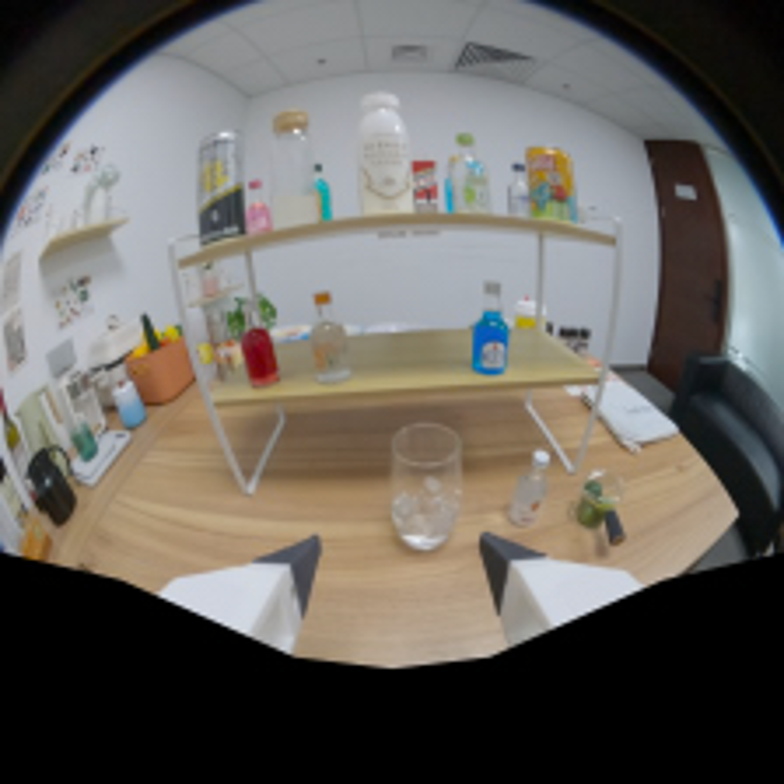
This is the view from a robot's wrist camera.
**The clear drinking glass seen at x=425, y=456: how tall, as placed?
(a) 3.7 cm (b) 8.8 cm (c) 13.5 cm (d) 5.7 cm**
c

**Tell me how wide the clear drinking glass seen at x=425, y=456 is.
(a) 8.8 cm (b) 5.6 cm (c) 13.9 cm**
b

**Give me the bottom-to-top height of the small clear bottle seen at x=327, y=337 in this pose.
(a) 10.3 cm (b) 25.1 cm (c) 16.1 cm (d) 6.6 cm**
b

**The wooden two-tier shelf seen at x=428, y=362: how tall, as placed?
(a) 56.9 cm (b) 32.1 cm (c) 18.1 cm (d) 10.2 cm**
b

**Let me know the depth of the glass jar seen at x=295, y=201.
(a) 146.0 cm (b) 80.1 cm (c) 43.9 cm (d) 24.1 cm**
d

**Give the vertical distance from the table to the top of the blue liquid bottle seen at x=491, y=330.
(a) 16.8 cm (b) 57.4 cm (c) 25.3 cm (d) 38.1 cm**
c

